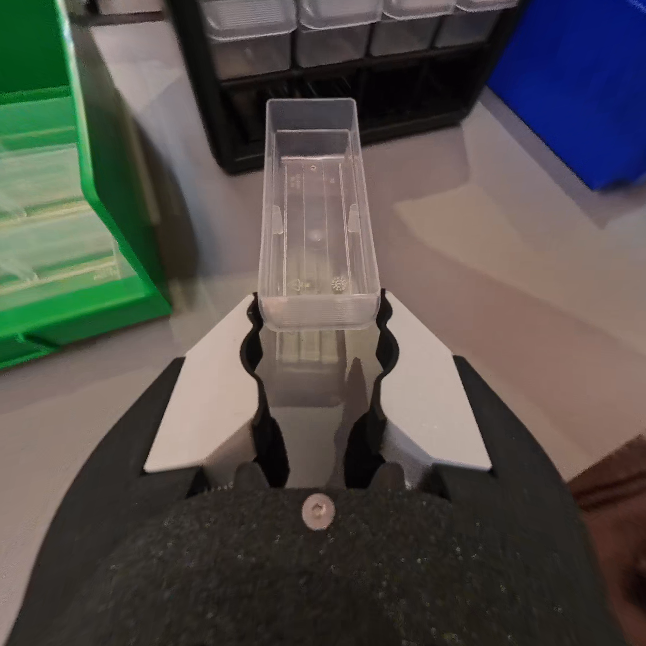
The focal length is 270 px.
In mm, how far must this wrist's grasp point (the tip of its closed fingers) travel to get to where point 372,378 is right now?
72

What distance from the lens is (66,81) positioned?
0.837 ft

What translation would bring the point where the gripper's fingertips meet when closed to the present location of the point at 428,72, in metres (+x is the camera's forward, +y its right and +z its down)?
(0.103, 0.100, -0.222)

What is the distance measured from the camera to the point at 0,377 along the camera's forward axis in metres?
0.166

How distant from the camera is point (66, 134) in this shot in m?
0.216

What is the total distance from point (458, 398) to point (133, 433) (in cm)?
8.6

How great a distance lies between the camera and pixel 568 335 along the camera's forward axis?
213 mm

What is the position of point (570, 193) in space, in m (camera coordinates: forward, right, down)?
(0.274, 0.250, -0.131)

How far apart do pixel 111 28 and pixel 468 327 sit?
0.494 meters

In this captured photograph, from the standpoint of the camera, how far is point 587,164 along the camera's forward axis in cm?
27.0

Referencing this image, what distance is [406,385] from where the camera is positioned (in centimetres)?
8.1

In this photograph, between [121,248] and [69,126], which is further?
[69,126]

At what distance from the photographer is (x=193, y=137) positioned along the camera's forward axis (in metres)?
0.255

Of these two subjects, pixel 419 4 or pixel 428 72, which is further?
pixel 428 72

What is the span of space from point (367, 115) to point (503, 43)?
121 millimetres

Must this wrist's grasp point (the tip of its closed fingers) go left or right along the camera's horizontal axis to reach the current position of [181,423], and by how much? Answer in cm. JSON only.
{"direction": "left", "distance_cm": 3.6}

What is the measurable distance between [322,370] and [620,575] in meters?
0.232

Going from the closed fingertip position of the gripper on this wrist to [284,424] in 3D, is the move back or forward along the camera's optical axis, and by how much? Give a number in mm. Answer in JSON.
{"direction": "forward", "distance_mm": 19}

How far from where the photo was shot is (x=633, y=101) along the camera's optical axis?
0.225 m

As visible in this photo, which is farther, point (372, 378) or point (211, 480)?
point (372, 378)

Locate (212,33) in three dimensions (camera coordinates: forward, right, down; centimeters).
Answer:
(15.4, -6.3, -16.4)

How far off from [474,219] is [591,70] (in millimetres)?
163

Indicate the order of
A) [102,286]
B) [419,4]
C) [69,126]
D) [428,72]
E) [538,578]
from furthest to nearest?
[428,72] > [69,126] > [419,4] > [102,286] > [538,578]

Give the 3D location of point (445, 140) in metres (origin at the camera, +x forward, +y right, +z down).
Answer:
(0.286, 0.130, -0.192)

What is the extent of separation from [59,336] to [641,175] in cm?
45.1

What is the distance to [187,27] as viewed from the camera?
15.0 cm

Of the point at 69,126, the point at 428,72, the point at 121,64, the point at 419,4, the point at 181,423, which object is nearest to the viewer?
the point at 181,423
